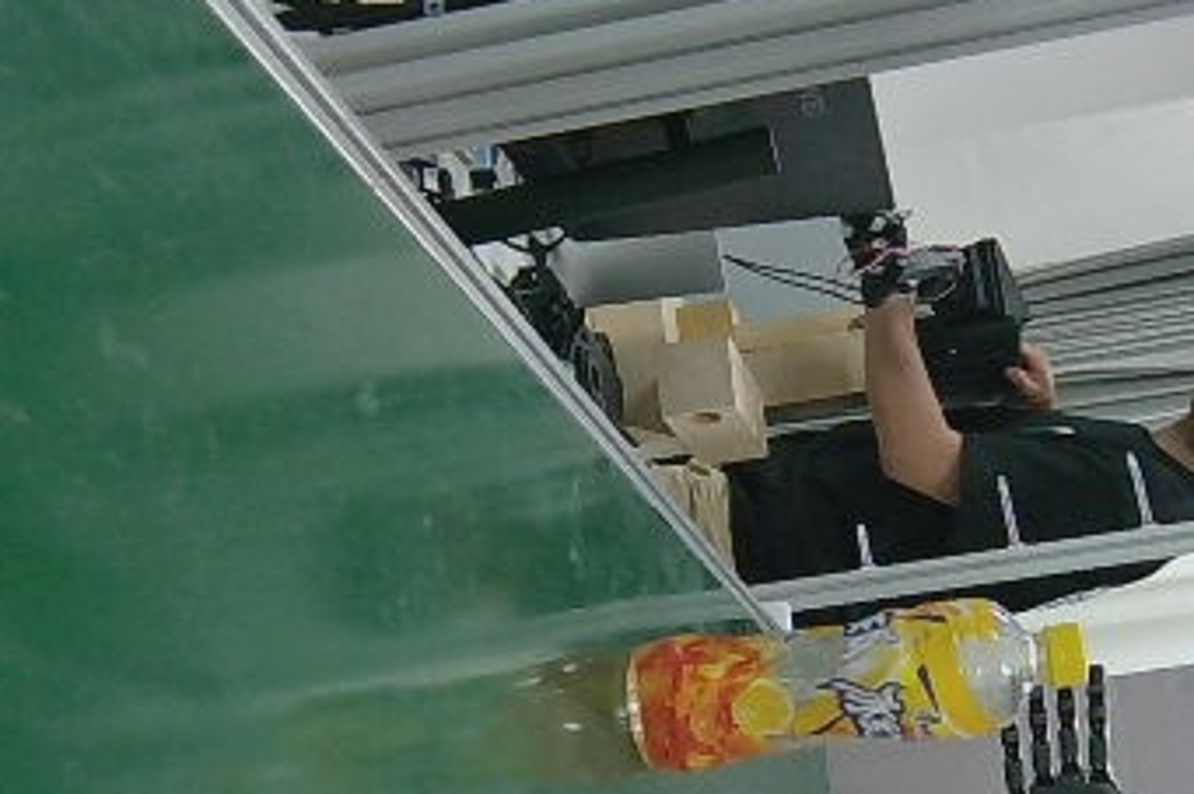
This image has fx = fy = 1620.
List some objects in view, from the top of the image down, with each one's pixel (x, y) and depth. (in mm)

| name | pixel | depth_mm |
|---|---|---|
| cardboard box | [709, 397] | 1981 |
| plastic drink bottle | [894, 694] | 803 |

